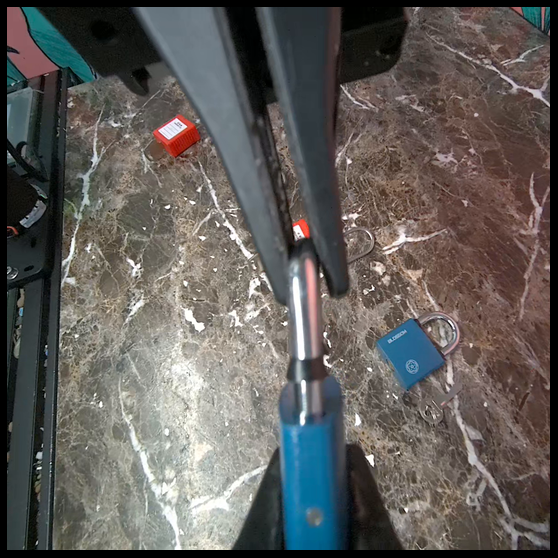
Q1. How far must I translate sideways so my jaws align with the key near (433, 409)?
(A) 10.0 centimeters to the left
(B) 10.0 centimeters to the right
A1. (B)

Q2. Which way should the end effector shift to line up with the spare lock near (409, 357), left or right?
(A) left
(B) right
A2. (B)

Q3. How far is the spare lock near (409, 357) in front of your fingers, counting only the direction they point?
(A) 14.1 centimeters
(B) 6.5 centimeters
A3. (A)

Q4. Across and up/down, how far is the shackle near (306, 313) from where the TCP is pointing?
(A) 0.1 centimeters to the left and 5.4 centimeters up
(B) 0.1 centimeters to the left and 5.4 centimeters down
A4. (A)

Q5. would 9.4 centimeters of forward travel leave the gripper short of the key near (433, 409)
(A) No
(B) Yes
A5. (B)

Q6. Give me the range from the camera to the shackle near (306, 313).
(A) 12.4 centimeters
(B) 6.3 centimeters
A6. (B)

